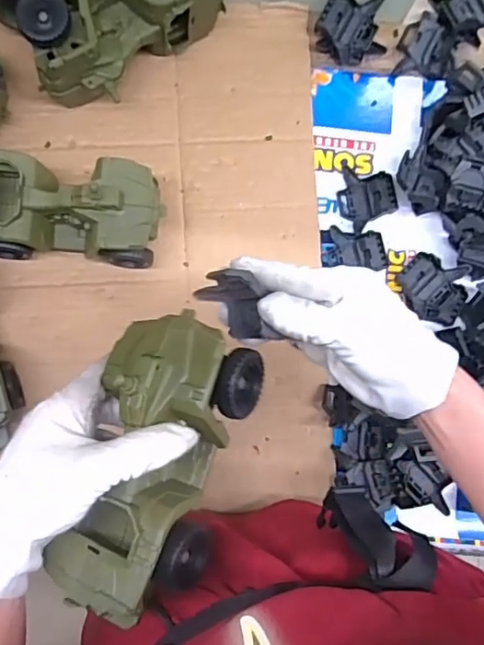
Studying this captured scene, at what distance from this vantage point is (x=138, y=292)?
0.541m

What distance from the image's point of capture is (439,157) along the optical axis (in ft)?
1.902

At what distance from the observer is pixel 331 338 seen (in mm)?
350

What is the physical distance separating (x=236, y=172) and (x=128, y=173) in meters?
0.126

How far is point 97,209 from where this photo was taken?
1.563 ft

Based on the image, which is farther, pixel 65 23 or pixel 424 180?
pixel 424 180

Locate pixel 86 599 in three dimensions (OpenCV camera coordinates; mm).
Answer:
(-88, 157, 292)

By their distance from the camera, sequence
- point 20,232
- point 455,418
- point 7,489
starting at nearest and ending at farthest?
point 7,489 → point 455,418 → point 20,232

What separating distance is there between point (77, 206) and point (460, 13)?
42.1 centimetres

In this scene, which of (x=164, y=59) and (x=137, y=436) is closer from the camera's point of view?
(x=137, y=436)

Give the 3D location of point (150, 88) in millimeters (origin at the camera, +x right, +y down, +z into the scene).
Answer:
(-92, -228, 577)

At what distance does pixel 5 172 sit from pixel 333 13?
1.145 feet

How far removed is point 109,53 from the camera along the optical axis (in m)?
0.533

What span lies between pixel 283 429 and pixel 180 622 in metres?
0.228

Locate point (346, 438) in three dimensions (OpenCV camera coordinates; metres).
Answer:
(0.101, 0.113, 0.533)

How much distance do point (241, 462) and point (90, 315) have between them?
20.2 cm

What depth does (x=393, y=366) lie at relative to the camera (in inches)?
13.62

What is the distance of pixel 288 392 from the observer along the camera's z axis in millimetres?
543

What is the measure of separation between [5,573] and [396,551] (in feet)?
0.782

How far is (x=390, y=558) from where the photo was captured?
0.341m

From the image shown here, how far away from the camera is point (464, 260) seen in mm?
562

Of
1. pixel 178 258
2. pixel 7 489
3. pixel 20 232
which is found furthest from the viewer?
pixel 178 258

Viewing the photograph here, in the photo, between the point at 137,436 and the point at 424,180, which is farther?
the point at 424,180
